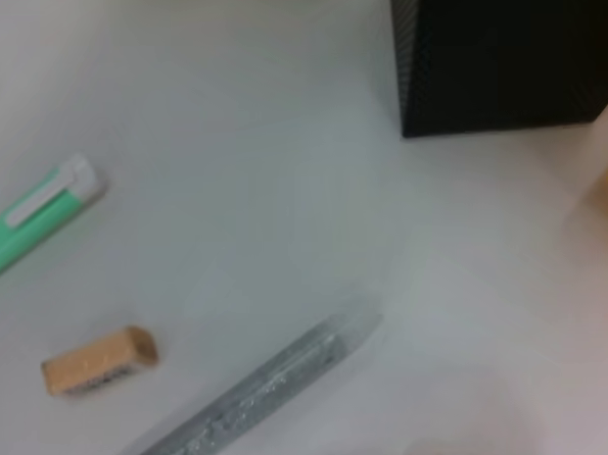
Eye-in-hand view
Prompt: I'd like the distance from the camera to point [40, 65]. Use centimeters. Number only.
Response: 26.5

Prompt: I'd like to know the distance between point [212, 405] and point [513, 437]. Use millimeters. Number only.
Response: 101

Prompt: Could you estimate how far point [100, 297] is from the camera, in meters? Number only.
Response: 0.234

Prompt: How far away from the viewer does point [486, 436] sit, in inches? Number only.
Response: 8.0

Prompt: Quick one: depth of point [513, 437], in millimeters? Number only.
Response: 203

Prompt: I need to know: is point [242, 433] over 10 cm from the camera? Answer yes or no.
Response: Yes.

